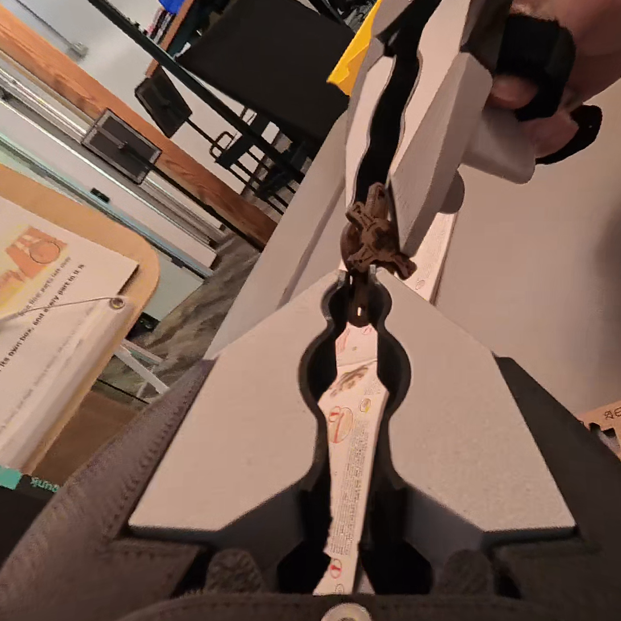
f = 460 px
Input: So how far away from us is the point at (546, 223) in this picture? Tell me briefly.
Output: Around 25.8 cm.
Input: Tell me the distance between the point at (290, 511) and the point at (433, 410). Tell me briefly.
Output: Around 3.0 cm, point to point.
Input: Could you estimate how far the point at (433, 410) is from the camera? Tell me briefly.
Output: Looks like 8.1 cm.
Input: How far away from the viewer does the point at (19, 377) sit? Tell me briefly.
Output: Around 38.5 cm.
Input: Are the camera and the point at (290, 511) more than 15 cm apart?
Output: No.
